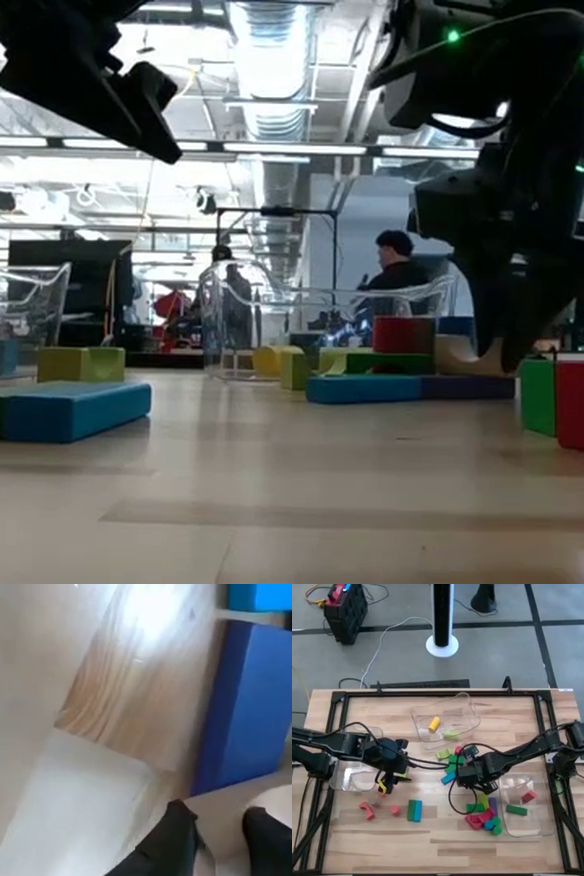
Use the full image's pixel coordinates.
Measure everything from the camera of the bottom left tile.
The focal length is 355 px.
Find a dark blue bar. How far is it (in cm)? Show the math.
Position in the image: (250, 703)
Opposite edges: (235, 782), (273, 627)
Apparent size = √((273 - 235)² + (782 - 627)²) = 160 px
Actual size ≈ 5.0 cm
Depth = focal length × actual size / apparent size = 355 × 5.0 / 160 = 11.1 cm
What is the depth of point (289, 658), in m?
0.106
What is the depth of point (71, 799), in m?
0.116
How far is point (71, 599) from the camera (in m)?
0.093
